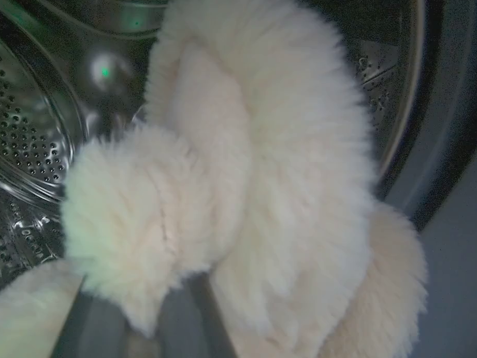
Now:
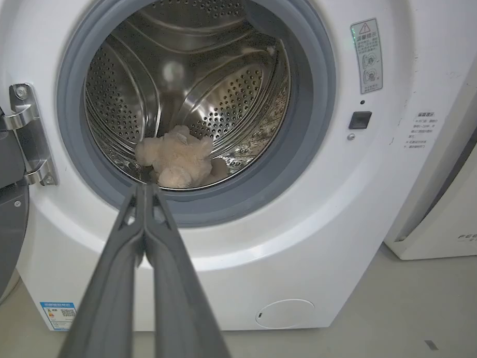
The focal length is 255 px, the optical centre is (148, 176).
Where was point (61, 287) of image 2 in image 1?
out of view
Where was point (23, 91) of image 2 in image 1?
out of view
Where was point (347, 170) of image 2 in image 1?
out of view
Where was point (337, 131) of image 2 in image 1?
out of view
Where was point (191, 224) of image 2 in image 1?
out of view
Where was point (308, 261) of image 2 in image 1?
out of view
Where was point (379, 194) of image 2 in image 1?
out of view
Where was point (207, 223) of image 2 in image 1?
out of view
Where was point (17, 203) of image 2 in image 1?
out of view
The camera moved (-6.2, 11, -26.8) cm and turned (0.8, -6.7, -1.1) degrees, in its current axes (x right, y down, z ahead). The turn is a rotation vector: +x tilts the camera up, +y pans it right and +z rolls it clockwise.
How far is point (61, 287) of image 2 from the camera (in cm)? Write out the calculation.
Match in image 1: out of view, so can't triangulate
Estimated depth ≈ 47.6 cm
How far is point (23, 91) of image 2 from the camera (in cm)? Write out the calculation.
Match in image 1: out of view, so can't triangulate
Estimated depth ≈ 30.3 cm
